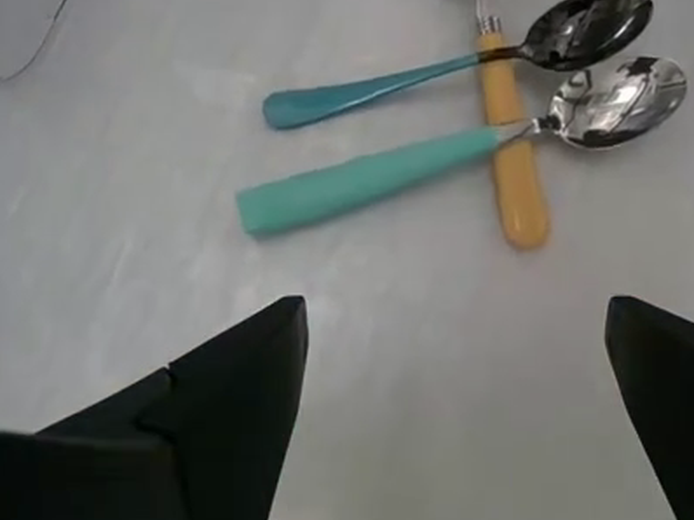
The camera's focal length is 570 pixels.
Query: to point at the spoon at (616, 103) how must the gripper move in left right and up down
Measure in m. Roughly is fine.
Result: right 0.08 / up 0.02
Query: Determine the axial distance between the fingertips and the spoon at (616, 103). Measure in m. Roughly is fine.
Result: 0.15
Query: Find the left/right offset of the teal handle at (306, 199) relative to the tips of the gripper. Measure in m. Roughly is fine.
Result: left 0.05
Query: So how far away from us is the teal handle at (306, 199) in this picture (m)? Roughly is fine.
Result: 0.24
